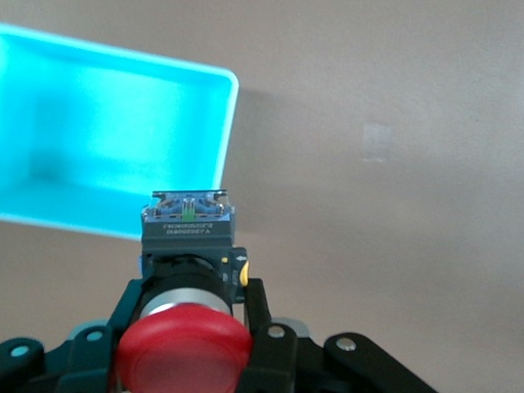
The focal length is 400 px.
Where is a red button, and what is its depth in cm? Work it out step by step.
Location: (189, 347)
Edges: (118, 348), (251, 348)
Apparent size = 251 - 118 = 133 px
Physical size ≈ 3.6 cm
Depth = focal length × physical size / apparent size = 400 × 3.6 / 133 = 10.8 cm
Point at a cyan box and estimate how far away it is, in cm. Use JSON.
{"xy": [85, 127], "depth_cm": 29.1}
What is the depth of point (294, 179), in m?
0.314
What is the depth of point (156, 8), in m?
0.286
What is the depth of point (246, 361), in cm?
10.7
